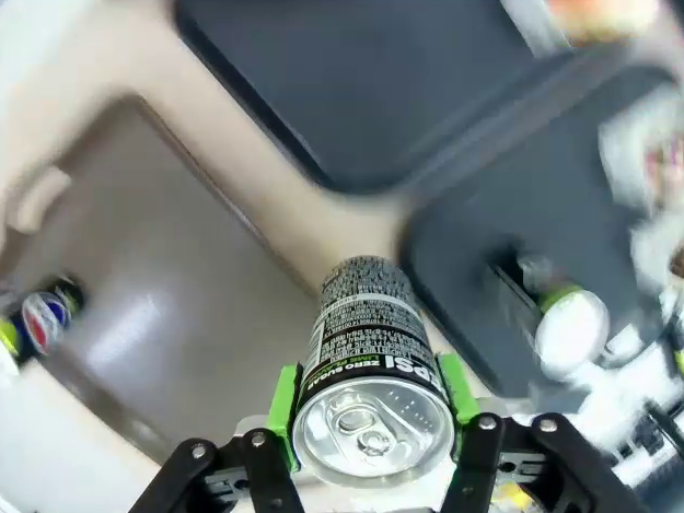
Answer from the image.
The depth of pixel (x=158, y=258) is 0.304 m.
The distance between the lens and pixel (x=99, y=341) is 0.333 m.
Pixel (x=167, y=16) is at a depth of 0.239 m.
Pixel (x=146, y=441) sits 0.372 m from the camera.
The segment joining pixel (x=158, y=258) and pixel (x=99, y=341) has a length of 0.123 m.
The distance between the lens and pixel (x=441, y=296) is 0.325 m.
